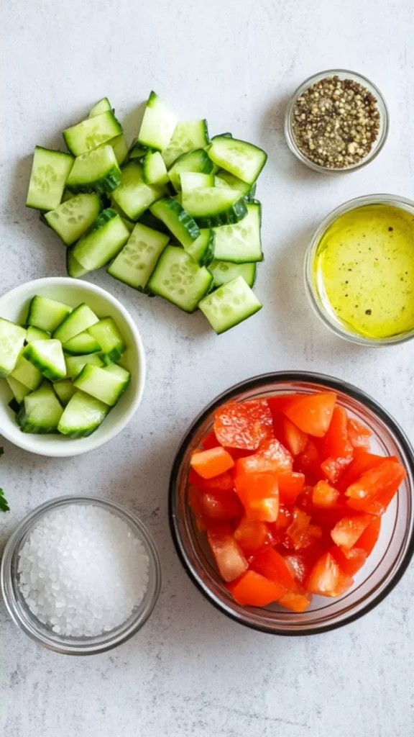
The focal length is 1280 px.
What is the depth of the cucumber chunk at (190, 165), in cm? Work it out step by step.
Endpoints: (169, 180), (209, 158)
Real size ≈ 2.5 cm
Apparent size = √((209 − 169)² + (180 − 158)²) = 46 px
Distance from the camera = focal length × real size / apparent size = 1280 × 2.5 / 46 = 69.6 cm
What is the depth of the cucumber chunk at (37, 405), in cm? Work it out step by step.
Endpoints: (44, 382), (44, 434)
Real size ≈ 2.8 cm
Apparent size = 434 − 382 = 52 px
Distance from the camera = focal length × real size / apparent size = 1280 × 2.8 / 52 = 68.9 cm
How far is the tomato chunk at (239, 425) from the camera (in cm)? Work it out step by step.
Endpoints: (213, 424), (272, 424)
Real size ≈ 3.1 cm
Apparent size = 272 − 213 = 59 px
Distance from the camera = focal length × real size / apparent size = 1280 × 3.1 / 59 = 67.3 cm
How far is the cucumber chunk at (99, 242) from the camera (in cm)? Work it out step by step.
Endpoints: (121, 217), (72, 275)
Real size ≈ 4.2 cm
Apparent size = √((121 − 72)² + (275 − 217)²) = 76 px
Distance from the camera = focal length × real size / apparent size = 1280 × 4.2 / 76 = 70.7 cm
